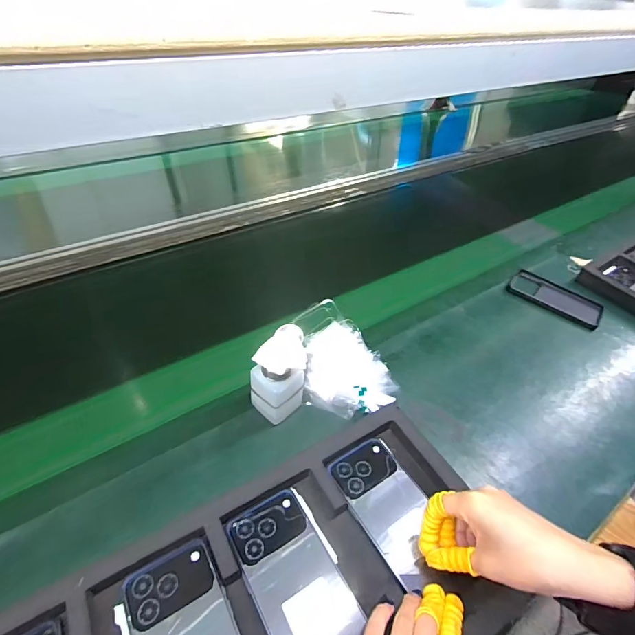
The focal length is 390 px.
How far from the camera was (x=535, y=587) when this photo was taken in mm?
284

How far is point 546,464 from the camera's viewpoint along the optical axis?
1.623 ft

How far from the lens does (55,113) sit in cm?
167.5

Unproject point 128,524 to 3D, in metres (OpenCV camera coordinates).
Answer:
(-0.200, 0.220, 0.411)

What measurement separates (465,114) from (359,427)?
8.701 feet

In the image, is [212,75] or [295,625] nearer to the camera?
[295,625]

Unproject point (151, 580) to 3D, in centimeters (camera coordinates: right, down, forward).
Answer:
(-14.4, 22.8, 33.6)

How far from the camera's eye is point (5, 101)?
4.895 feet

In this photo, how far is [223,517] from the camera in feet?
1.225

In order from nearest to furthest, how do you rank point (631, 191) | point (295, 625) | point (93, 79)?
point (295, 625) < point (631, 191) < point (93, 79)

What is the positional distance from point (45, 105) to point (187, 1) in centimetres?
94.6

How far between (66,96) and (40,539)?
75.53 inches

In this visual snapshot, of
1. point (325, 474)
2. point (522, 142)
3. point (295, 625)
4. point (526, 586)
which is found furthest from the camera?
point (522, 142)

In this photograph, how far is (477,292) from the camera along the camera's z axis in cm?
73.3

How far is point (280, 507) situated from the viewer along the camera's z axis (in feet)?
1.269

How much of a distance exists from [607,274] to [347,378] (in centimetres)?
61.9

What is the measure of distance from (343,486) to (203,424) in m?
0.253

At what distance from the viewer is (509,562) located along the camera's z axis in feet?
0.966

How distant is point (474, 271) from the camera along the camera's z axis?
80.1 cm

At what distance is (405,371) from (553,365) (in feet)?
0.823

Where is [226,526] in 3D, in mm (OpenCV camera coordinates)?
(-87, 199, 369)

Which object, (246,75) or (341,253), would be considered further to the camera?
(246,75)
